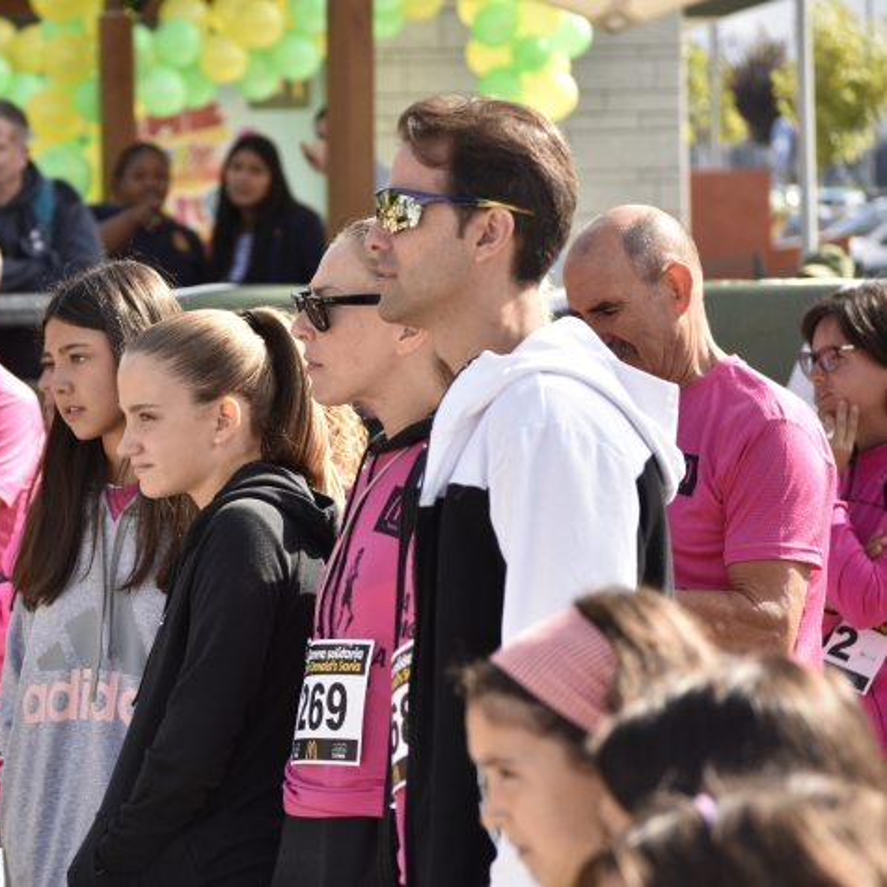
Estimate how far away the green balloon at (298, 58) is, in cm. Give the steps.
Opposite edges: (278, 40), (314, 73)
Real size ≈ 28.0 cm
Apparent size = √((314 − 278)² + (73 − 40)²) = 49 px
Focal length ≈ 3540 px
Distance = focal length × real size / apparent size = 3540 × 28.0 / 49 = 2022.9 cm
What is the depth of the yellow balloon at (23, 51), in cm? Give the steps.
Opposite edges: (31, 24), (31, 72)
Real size ≈ 27.8 cm
Apparent size = 72 − 24 = 48 px
Distance = focal length × real size / apparent size = 3540 × 27.8 / 48 = 2050.2 cm
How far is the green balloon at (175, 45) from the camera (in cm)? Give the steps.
Opposite edges: (178, 17), (178, 67)
Real size ≈ 29.2 cm
Apparent size = 67 − 17 = 50 px
Distance = focal length × real size / apparent size = 3540 × 29.2 / 50 = 2067.4 cm
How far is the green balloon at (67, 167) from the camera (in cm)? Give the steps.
Opposite edges: (36, 158), (90, 189)
Real size ≈ 35.4 cm
Apparent size = √((90 − 36)² + (189 − 158)²) = 62 px
Distance = focal length × real size / apparent size = 3540 × 35.4 / 62 = 2021.2 cm
